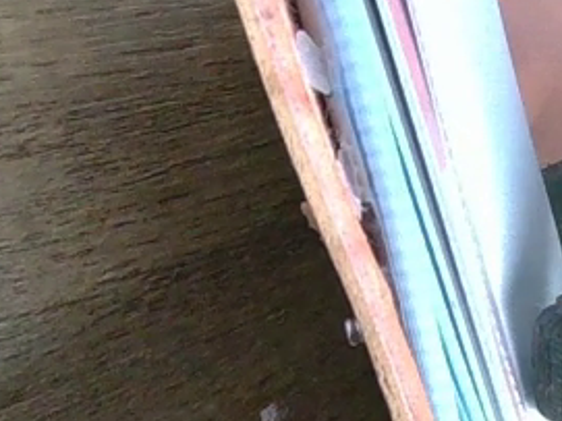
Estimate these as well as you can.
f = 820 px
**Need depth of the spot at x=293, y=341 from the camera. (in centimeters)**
~12.4 cm

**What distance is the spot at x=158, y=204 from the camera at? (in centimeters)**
~11.4 cm

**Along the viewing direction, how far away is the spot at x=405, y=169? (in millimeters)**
~80 mm

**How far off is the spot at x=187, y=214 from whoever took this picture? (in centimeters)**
~11.7 cm

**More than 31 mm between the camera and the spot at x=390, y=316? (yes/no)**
yes

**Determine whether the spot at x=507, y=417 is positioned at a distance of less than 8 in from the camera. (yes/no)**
yes

